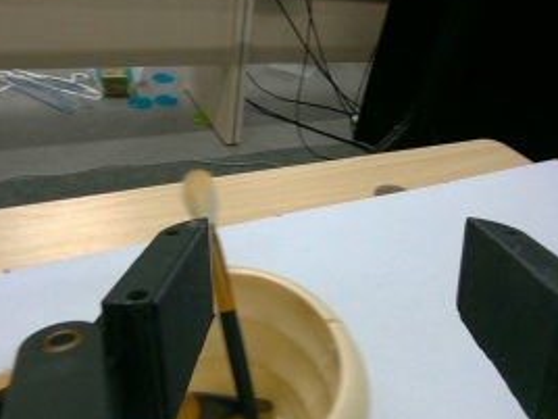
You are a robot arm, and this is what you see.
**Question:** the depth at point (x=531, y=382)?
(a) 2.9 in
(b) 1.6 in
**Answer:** (a) 2.9 in

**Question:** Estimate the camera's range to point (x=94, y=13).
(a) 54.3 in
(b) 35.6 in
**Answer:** (a) 54.3 in

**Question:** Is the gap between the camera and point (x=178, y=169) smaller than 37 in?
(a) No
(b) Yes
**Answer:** (a) No

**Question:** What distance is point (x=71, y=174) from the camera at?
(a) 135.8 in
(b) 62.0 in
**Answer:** (b) 62.0 in

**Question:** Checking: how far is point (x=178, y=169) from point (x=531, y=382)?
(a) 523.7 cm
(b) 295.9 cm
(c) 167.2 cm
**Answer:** (c) 167.2 cm

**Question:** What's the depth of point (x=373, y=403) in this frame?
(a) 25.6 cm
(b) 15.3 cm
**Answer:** (a) 25.6 cm

